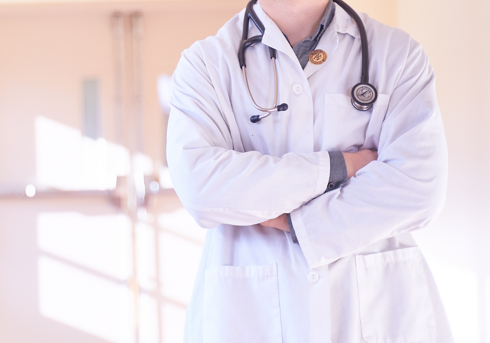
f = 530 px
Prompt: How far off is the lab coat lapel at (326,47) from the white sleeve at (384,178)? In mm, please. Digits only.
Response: 270

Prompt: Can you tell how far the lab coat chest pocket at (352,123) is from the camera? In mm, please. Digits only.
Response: 929

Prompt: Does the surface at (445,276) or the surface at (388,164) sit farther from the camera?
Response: surface at (445,276)

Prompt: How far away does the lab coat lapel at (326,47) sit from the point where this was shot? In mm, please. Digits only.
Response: 968

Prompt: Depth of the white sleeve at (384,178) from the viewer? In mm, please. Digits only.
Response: 867

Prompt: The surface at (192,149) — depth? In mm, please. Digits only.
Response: 893

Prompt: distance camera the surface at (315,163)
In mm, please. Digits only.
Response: 878

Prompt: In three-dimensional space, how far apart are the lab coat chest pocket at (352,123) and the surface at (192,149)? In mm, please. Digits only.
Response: 282

